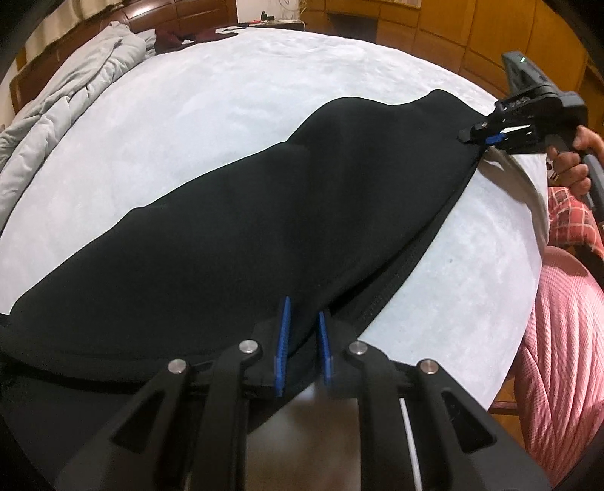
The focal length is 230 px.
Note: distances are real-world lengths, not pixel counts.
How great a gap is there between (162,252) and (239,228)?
0.172 feet

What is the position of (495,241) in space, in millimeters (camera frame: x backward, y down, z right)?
(-150, -6, 166)

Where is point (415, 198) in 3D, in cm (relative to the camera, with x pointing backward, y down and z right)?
(-14.6, -3.5, 7.8)

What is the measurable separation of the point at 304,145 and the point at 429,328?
0.510 feet

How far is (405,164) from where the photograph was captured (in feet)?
0.516

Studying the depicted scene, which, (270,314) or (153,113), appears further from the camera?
(153,113)

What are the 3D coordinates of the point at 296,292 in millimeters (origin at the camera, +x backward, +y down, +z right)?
(-125, 24, -4)

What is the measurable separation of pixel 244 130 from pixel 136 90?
0.577 m

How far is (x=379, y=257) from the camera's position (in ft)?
0.425

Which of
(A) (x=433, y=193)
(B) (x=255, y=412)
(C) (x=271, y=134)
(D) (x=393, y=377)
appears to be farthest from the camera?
(C) (x=271, y=134)

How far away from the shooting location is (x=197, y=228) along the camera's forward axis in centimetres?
13.4

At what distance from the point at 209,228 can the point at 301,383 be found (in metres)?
0.104

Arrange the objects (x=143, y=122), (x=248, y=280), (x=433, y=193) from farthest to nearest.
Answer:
(x=143, y=122)
(x=433, y=193)
(x=248, y=280)

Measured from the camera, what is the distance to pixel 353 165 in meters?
0.153

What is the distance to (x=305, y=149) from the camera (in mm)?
164

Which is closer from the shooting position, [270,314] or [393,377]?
[393,377]

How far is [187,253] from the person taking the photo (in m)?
0.126

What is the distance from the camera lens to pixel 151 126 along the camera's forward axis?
0.265 meters

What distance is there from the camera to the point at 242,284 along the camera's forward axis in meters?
0.125

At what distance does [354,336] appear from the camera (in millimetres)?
85

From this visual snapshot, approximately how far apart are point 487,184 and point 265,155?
22.9cm

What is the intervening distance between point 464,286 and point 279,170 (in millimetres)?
155

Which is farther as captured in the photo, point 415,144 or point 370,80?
point 370,80
